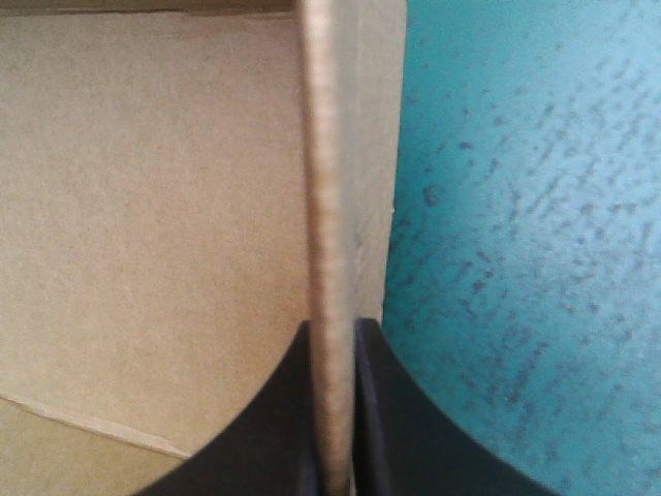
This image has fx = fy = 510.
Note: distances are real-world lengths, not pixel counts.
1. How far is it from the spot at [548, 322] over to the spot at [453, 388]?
Roughly 4.3 cm.
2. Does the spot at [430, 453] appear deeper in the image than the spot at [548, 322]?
no
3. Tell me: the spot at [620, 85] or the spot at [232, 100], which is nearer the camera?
Pretty sure it's the spot at [232, 100].
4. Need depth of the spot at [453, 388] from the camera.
Depth: 19.7 cm.
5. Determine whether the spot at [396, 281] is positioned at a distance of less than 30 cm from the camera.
yes
